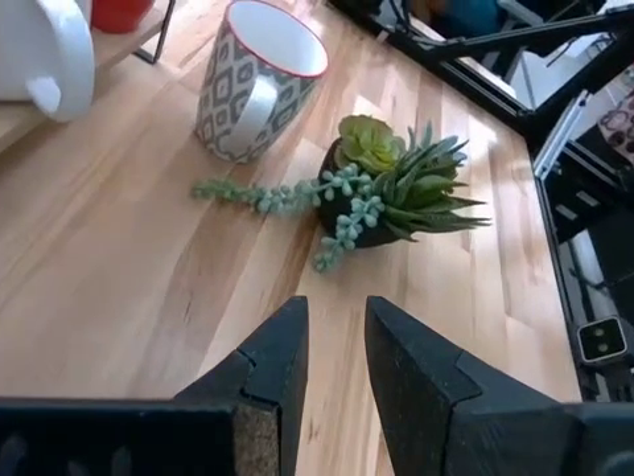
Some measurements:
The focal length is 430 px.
Give me the depth of the spot at pixel <188, 254>.
295 mm
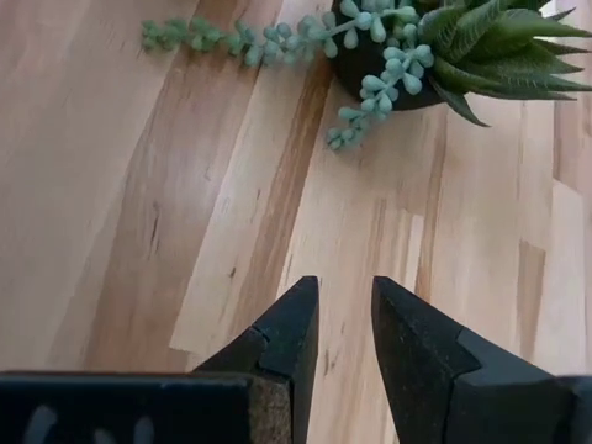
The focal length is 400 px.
Give me the depth of the spot at pixel <336, 338>.
215 mm
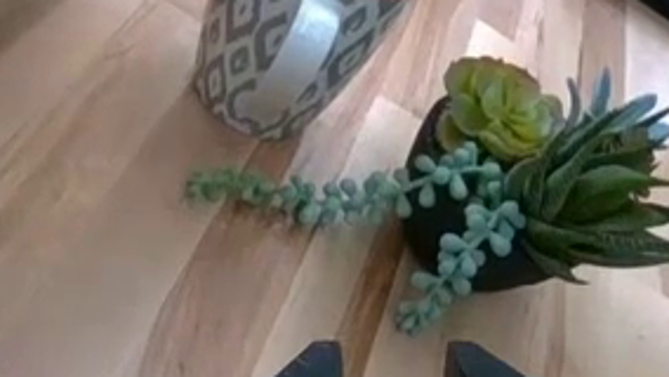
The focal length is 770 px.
Give me the depth of the spot at pixel <415, 293>.
363 mm
